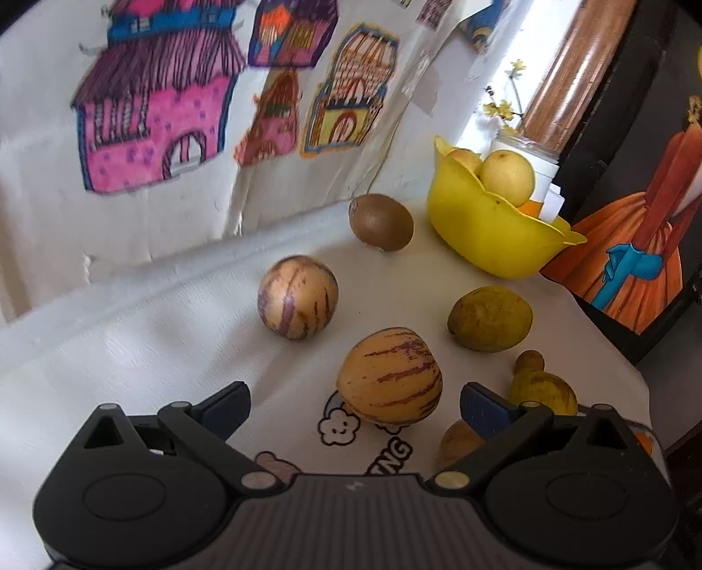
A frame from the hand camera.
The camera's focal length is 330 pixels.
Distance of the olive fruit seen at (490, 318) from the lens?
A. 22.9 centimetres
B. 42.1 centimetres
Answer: A.
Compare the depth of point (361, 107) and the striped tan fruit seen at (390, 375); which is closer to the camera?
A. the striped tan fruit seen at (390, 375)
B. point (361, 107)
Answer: A.
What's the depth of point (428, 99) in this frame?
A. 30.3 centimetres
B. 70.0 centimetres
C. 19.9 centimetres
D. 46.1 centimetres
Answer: A.
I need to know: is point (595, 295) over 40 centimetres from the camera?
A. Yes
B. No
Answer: A.
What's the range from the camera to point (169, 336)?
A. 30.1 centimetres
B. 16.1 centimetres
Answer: B.
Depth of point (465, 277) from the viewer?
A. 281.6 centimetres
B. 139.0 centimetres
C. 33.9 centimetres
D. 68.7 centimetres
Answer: C.
